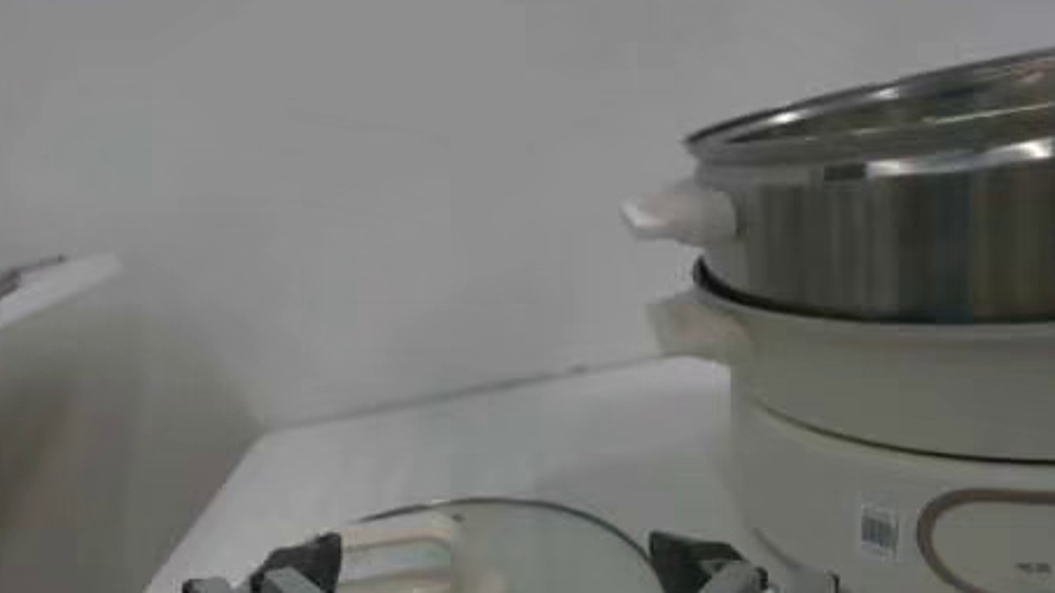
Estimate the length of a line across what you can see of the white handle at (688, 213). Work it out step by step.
Actual span ~ 5.6 cm
Endpoints: (622, 213), (734, 213)
Span in the image = 734 - 622 = 112 px
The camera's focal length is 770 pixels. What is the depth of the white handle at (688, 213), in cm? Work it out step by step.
Distance = focal length * actual span / span in the image = 770 * 5.6 / 112 = 38.5 cm
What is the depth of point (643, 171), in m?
0.695
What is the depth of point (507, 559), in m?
0.463
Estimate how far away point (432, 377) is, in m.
0.770
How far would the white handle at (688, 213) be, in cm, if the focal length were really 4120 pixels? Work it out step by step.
Distance = focal length * actual span / span in the image = 4120 * 5.6 / 112 = 206.0 cm
